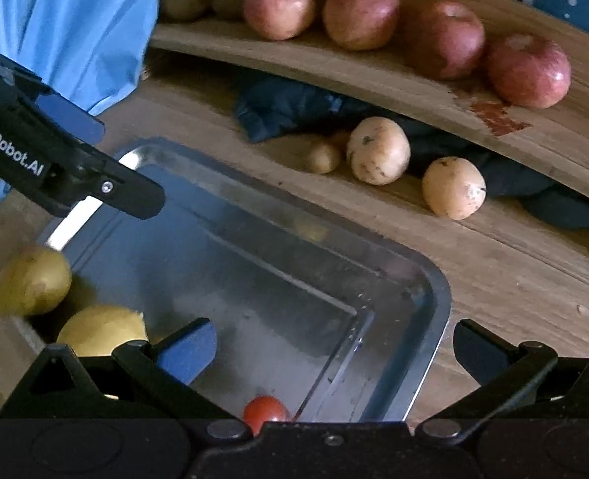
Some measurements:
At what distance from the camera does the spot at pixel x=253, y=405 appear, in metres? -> 0.182 metres.
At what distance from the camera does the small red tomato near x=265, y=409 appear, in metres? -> 0.179 metres.
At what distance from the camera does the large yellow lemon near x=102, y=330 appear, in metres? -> 0.177 metres.
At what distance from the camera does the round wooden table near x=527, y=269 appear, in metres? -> 0.230 metres.
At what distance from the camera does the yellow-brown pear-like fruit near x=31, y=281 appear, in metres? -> 0.202 metres.
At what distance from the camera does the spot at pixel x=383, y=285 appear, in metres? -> 0.233 metres.
